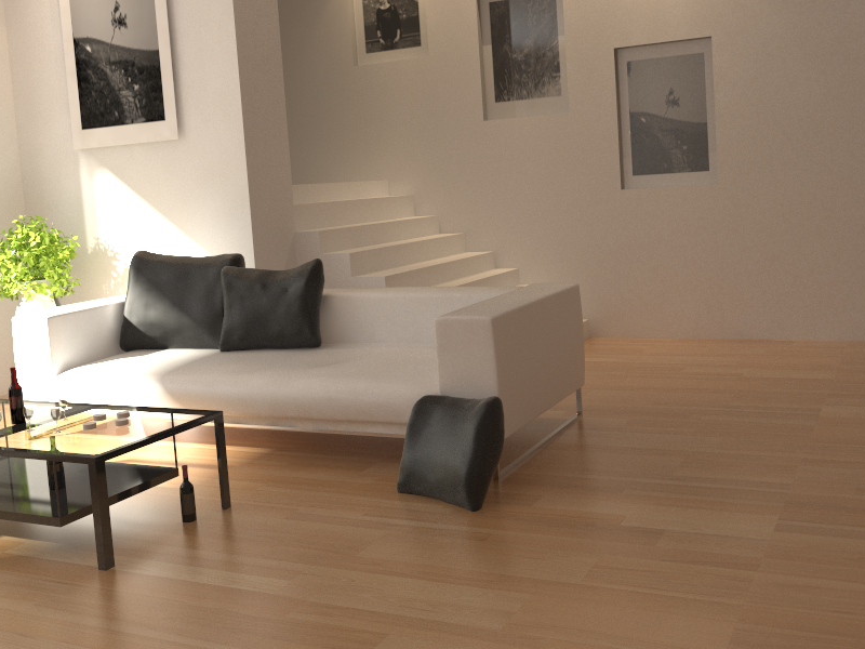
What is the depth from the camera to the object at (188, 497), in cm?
401.9
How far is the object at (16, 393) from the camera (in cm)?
415.3
